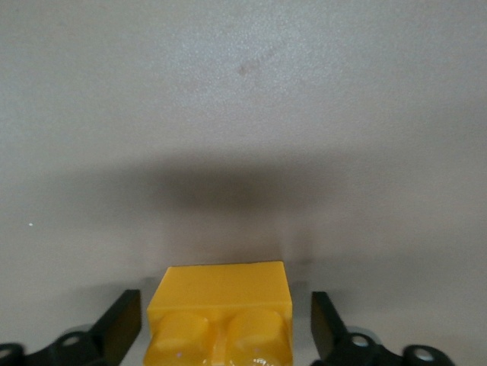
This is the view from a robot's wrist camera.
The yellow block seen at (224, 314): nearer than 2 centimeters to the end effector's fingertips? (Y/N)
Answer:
N
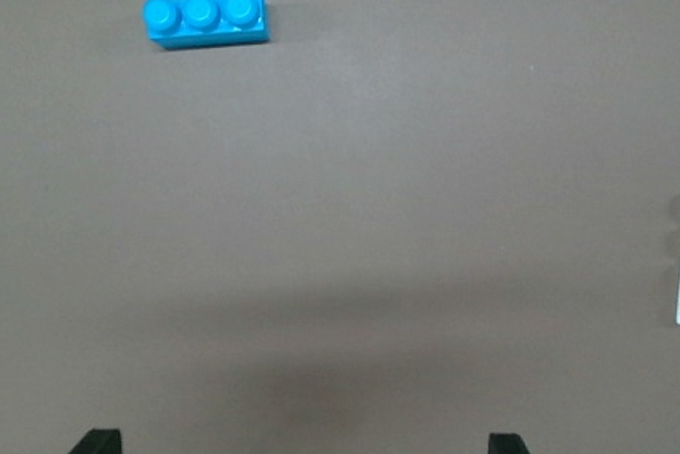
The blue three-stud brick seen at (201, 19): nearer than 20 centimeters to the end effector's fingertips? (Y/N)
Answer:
N
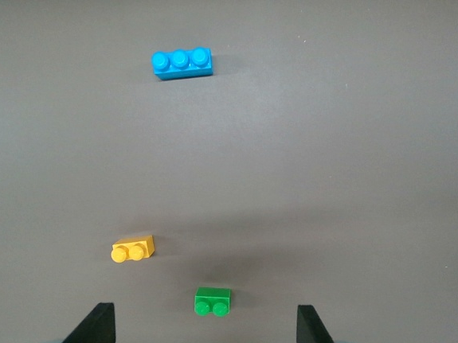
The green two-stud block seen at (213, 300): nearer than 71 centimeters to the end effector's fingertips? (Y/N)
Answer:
Y
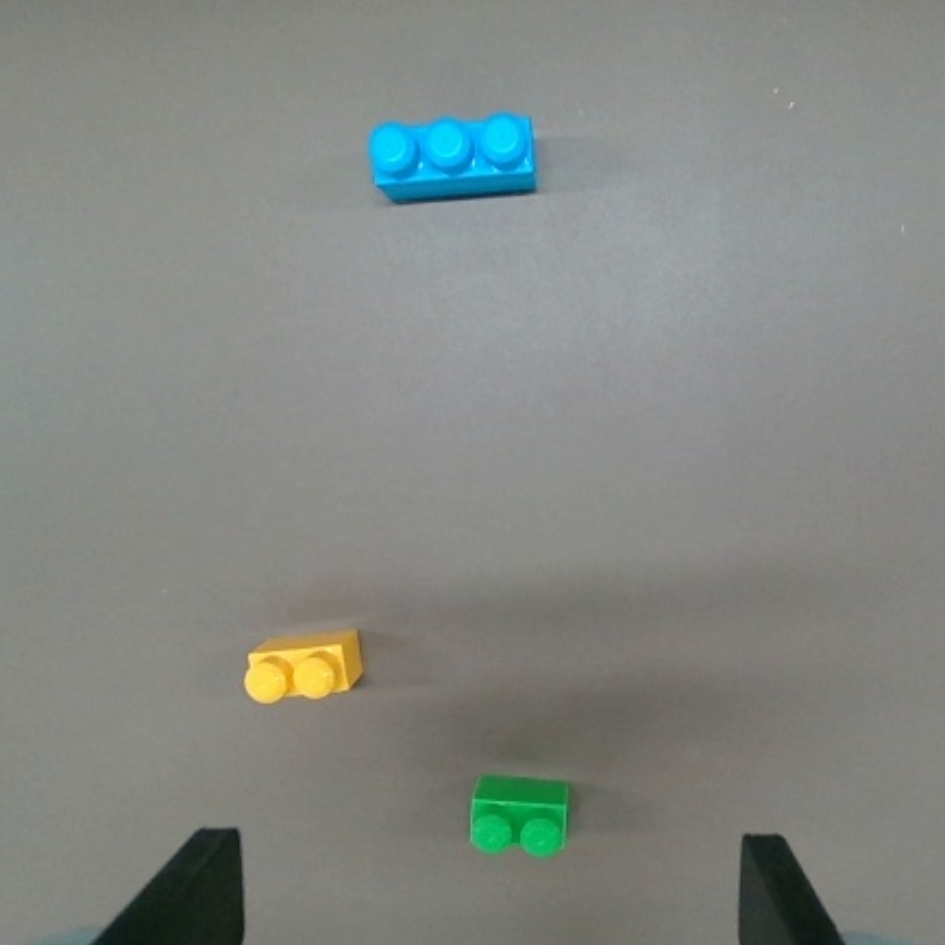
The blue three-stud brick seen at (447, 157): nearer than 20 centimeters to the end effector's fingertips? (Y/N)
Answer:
N
